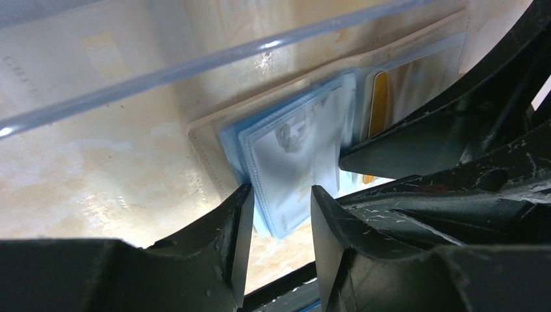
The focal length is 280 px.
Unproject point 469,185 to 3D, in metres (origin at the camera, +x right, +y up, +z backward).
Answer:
(0.065, -0.010, -0.095)

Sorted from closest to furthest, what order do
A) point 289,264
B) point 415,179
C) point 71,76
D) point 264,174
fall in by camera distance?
point 71,76
point 415,179
point 264,174
point 289,264

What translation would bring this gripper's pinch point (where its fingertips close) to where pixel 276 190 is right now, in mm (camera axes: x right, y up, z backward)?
(-2, 0, -6)

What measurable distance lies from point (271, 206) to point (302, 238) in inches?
3.03

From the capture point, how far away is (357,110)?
0.151m

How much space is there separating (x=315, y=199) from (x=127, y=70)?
0.086 metres

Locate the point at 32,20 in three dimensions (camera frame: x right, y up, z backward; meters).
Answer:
(-0.069, 0.038, -0.077)

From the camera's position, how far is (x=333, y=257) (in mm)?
79

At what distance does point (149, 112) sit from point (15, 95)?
38mm

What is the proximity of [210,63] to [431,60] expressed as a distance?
123mm

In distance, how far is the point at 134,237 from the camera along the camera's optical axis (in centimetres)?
14.5

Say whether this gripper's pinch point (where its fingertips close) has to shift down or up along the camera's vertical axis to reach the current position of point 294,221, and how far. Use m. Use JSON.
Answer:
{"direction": "down", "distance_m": 0.024}

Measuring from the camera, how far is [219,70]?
0.109 metres

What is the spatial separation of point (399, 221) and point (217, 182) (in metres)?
0.091

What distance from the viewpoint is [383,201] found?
123 millimetres

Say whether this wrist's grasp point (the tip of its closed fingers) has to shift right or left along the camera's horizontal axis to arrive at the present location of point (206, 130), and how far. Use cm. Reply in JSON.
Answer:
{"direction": "left", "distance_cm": 3.2}

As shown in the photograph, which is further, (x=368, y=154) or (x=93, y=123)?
(x=368, y=154)

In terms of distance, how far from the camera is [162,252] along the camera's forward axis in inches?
2.69

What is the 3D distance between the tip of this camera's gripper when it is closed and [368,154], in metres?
0.055

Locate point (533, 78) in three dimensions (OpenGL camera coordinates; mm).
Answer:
(99, 30, -109)

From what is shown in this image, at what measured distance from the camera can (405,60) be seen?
0.147 meters

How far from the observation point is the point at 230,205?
10.7cm

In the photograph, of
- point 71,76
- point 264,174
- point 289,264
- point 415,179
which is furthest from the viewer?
point 289,264

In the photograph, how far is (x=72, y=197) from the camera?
0.379ft

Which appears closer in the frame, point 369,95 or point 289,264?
point 369,95

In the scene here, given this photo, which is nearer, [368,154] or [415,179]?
[415,179]

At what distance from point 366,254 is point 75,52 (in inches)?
3.98
